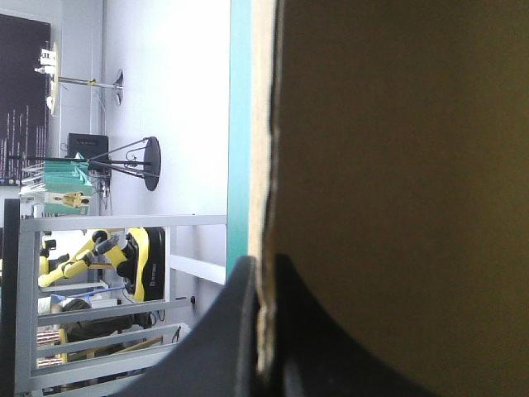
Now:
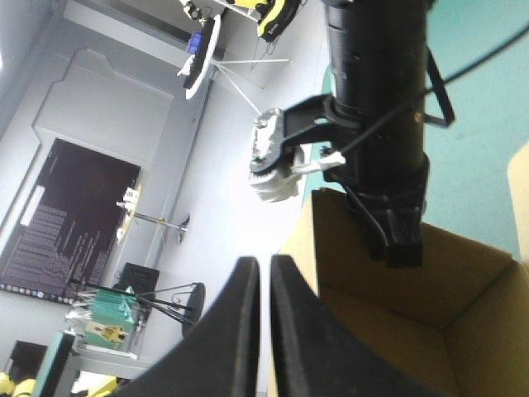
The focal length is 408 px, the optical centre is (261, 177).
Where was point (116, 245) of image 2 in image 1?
[50, 116]
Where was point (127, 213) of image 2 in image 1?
[51, 79]
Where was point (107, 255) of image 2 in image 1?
[46, 129]
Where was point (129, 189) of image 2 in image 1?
[44, 51]
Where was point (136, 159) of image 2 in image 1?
[42, 14]
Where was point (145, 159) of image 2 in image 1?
[53, 13]
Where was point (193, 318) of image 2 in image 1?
[154, 172]
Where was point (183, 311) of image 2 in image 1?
[141, 167]
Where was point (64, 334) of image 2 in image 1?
[6, 200]
